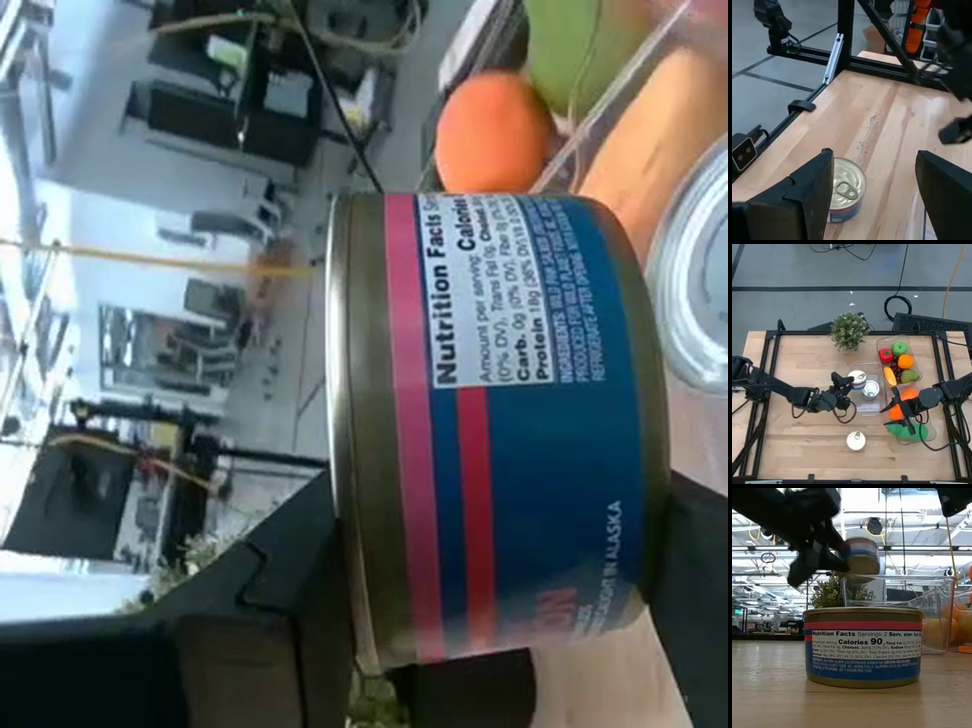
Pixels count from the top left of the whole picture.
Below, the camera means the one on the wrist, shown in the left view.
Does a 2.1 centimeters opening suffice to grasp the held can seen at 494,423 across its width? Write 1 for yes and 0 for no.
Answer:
0
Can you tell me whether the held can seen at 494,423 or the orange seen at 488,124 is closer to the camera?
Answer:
held can
